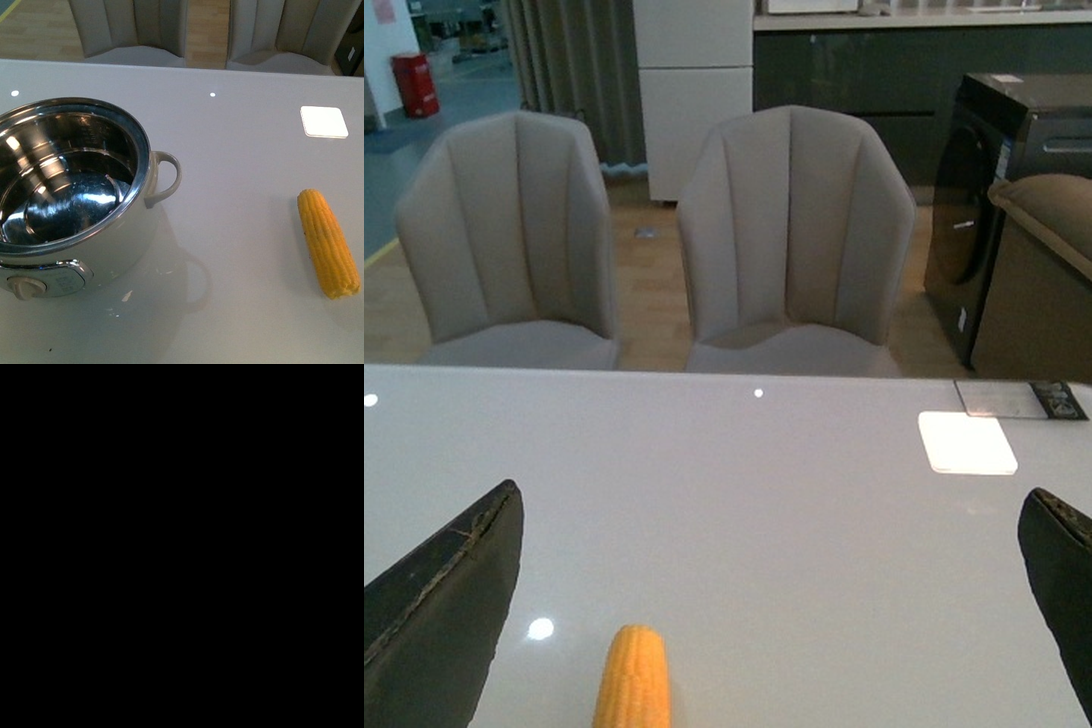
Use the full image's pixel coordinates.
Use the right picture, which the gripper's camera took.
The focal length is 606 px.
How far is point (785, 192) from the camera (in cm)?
121.0
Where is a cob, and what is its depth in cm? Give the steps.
Position in the image: (632, 674)
Endpoints: (603, 676), (669, 676)
Size in pixels = 669 − 603 = 66 px
Actual size ≈ 4.3 cm
Depth = focal length × actual size ÷ size in pixels = 606 × 4.3 ÷ 66 = 39.5 cm
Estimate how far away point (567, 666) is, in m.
0.44
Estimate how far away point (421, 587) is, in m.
0.07
